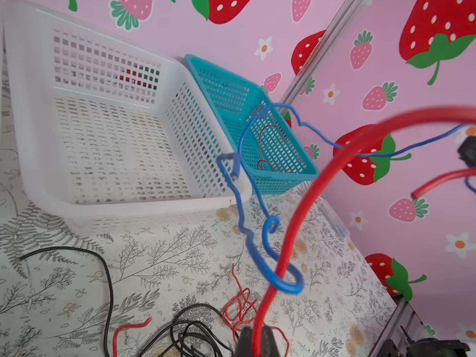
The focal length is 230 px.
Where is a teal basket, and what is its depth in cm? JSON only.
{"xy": [238, 99], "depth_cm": 67.5}
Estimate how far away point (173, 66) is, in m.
0.470
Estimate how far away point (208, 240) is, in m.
0.396
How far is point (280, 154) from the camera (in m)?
0.636
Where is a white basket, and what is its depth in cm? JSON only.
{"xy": [121, 138], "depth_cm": 40.6}
